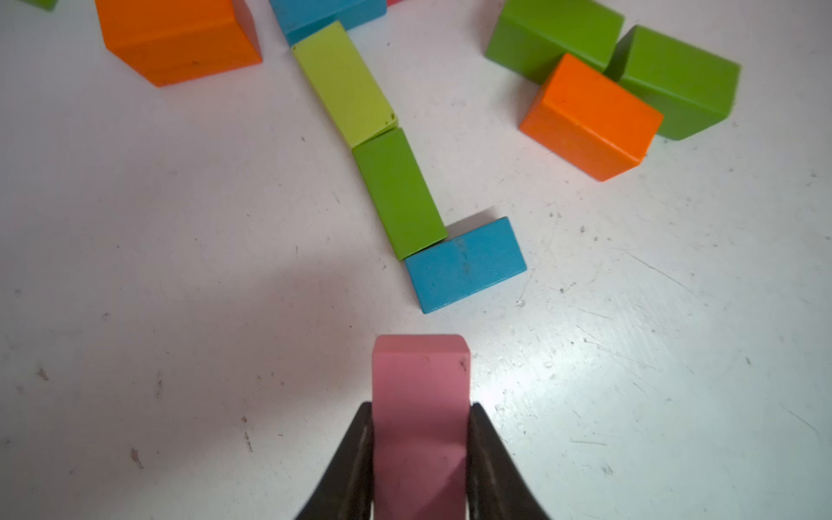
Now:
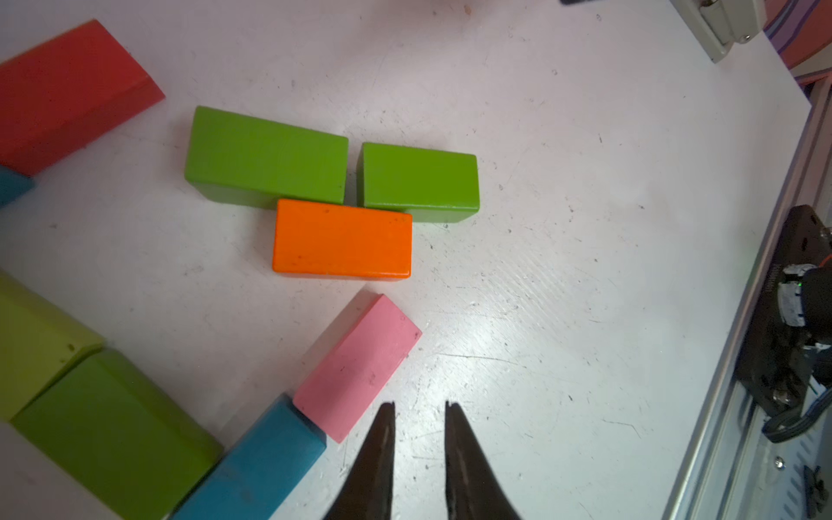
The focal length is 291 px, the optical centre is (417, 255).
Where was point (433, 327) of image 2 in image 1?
[626, 226]
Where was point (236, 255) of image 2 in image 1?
[489, 103]
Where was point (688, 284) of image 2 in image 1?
out of view
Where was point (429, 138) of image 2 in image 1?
hidden
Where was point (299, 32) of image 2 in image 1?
out of view
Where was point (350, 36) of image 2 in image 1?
out of view
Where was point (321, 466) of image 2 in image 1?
[503, 291]
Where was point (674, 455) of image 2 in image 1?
out of view
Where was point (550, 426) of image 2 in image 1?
[716, 374]
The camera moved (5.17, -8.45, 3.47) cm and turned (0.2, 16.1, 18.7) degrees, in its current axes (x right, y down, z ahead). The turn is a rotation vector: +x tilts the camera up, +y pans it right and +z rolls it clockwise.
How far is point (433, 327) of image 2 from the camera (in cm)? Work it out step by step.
Same point in image 1: (626, 226)
Lens distortion: small
With the camera's turn undone = (626, 226) rotated by (-0.2, -16.1, -18.7) degrees = (505, 186)
Disparity in y = 186 − 327 = -141 px
Pixels from centre = 186 − 255 = -69 px
Depth = (focal length × move down − pixels from centre × move ahead) ÷ disparity = (291 × (-8.45) − (-69) × 3.47) ÷ (-141) = (-2458.95 − (-239.43)) ÷ (-141) = -2219.52 ÷ (-141) = 15.7 cm
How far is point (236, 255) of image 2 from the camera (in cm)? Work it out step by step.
Same point in image 1: (489, 103)
Lens distortion: small, but non-square pixels can throw off triangulation
Depth by eye ≈ 13.8 cm
